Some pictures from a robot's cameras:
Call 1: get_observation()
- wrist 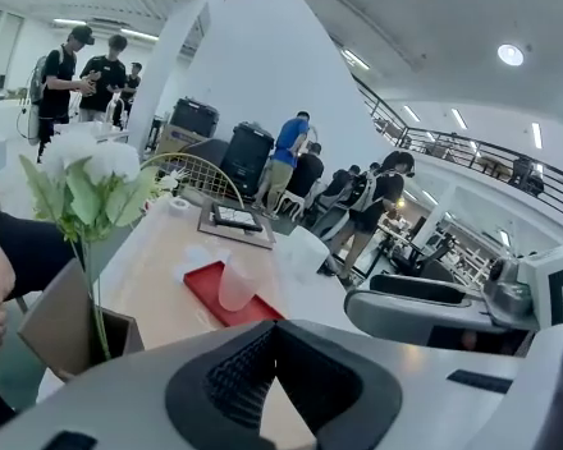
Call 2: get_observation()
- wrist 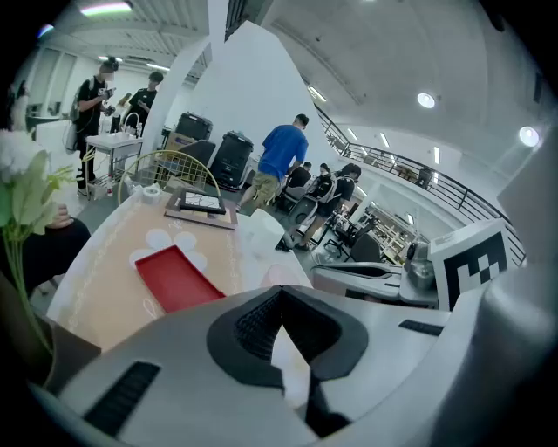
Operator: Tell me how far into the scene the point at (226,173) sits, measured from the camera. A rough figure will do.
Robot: 2.3 m
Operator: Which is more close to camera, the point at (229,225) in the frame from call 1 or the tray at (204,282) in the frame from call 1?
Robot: The tray at (204,282) in the frame from call 1
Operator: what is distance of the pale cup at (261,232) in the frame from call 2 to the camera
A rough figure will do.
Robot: 0.4 m
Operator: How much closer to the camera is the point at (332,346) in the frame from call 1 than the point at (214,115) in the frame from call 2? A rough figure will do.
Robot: 1.9 m
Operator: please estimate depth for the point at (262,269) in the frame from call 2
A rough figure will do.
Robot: 0.4 m
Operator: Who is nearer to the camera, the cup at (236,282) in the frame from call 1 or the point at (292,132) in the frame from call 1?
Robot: The cup at (236,282) in the frame from call 1
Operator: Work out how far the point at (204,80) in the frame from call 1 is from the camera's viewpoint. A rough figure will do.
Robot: 2.3 m
